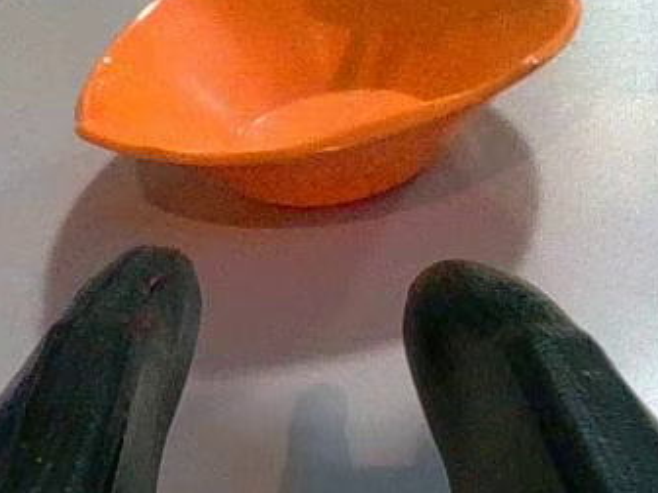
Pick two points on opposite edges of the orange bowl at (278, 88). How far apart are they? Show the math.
Actual size ≈ 16.5 cm
Edges: (78, 129), (577, 28)
Size in the image = sqrt((577 - 78)^2 + (129 - 28)^2) = 509 px
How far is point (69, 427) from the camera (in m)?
0.065
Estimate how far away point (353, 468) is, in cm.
20.2
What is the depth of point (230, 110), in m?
0.355
